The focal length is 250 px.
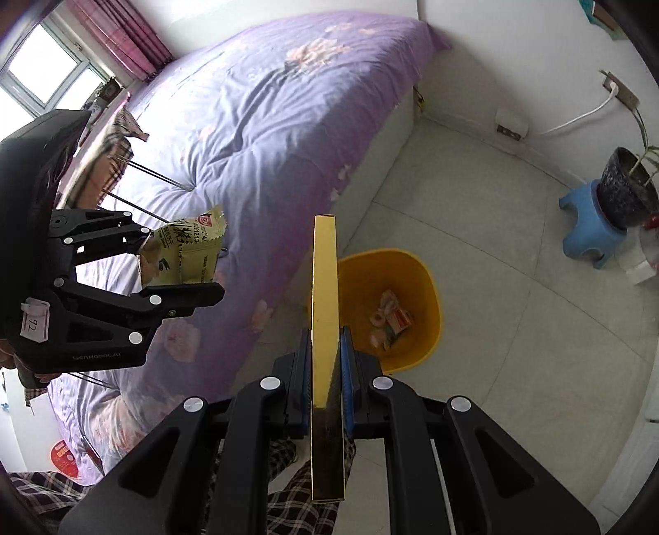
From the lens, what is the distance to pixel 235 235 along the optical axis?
402 millimetres

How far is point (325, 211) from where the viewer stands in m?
0.492

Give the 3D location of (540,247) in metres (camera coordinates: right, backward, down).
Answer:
(0.766, -0.677, -0.084)

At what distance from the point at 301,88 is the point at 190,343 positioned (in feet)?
1.918

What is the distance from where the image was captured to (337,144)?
1.453 feet

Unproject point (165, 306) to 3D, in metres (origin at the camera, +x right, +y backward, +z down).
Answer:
(-0.087, -0.114, 0.019)

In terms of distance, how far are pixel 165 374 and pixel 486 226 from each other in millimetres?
994

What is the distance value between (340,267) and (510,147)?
38.18 inches

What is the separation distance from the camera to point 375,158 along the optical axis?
73.5cm

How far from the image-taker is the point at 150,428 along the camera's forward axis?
343mm

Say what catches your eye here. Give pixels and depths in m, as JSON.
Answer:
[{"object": "tiled floor", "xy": [515, 329], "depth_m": 0.636}, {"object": "long gold box", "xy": [325, 313], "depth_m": 0.116}]

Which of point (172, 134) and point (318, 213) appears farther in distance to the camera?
point (172, 134)

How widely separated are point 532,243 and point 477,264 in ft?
0.852

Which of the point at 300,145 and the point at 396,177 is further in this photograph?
the point at 396,177

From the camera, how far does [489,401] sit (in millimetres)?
595

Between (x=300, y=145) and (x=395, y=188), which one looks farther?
(x=395, y=188)

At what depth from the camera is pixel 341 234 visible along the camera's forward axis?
78.4cm

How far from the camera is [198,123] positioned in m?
0.599
